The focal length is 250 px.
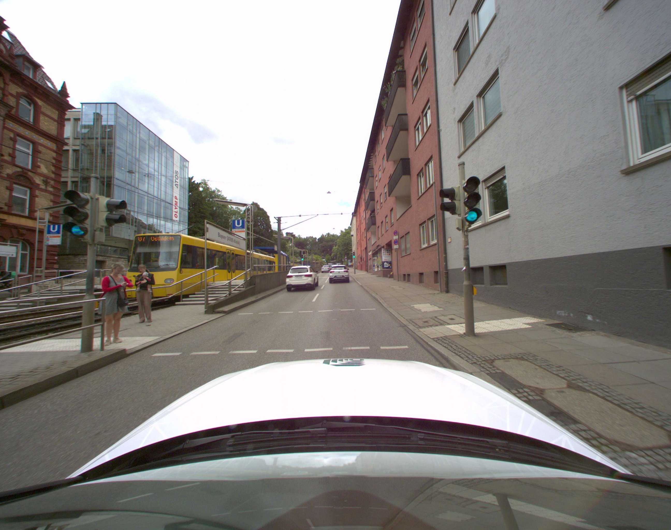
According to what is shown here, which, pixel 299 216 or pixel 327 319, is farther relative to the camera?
pixel 299 216

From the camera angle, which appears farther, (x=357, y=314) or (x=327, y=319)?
(x=357, y=314)

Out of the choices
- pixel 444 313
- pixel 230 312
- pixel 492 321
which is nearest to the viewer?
pixel 492 321

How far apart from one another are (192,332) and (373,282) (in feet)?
47.5

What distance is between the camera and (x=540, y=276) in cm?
562

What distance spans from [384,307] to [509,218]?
464 cm

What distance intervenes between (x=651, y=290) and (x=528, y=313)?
247 centimetres

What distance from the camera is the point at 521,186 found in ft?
20.1

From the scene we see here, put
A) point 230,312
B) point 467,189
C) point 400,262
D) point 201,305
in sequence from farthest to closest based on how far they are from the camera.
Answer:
point 400,262, point 201,305, point 230,312, point 467,189

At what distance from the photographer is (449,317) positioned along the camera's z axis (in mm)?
6532

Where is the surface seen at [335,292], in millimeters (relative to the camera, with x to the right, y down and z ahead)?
(-262, 1671, 14532)

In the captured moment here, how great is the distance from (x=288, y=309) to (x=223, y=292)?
4764 millimetres

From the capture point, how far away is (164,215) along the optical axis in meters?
34.6

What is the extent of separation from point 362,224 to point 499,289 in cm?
3578

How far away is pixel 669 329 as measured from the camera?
343 centimetres

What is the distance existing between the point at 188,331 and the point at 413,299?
754 cm

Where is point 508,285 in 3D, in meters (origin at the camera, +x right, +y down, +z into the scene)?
(4.48, 0.57, 6.71)

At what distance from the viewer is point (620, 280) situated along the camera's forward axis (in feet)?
13.3

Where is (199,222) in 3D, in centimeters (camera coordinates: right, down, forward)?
(-2474, -706, 4407)

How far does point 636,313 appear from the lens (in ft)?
12.5

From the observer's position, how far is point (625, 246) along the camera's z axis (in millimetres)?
3944

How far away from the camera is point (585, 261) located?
15.1ft

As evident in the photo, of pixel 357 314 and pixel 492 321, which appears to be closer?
pixel 492 321
